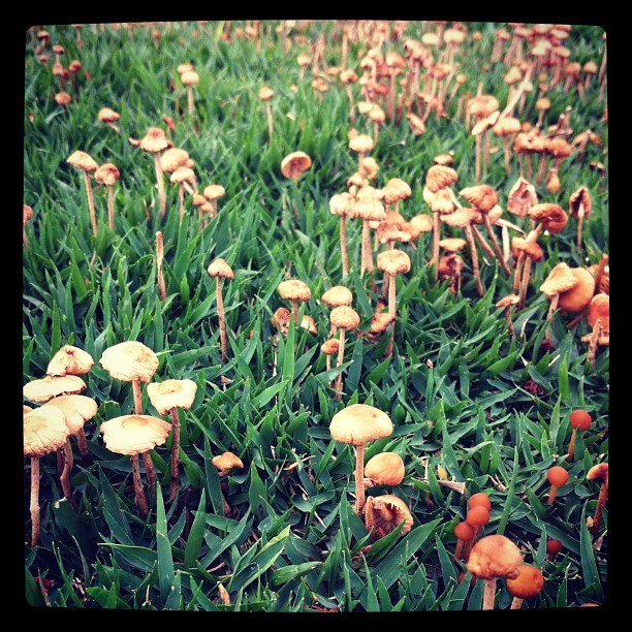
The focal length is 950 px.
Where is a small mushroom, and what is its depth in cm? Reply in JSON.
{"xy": [38, 446], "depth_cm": 39.1}
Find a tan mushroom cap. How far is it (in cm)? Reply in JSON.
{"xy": [134, 434], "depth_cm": 39.5}
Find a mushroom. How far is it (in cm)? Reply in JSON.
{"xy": [134, 373], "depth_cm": 41.2}
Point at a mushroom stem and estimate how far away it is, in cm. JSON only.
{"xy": [175, 453], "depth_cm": 42.1}
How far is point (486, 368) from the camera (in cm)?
47.4
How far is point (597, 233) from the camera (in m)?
0.528
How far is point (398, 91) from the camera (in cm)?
60.4
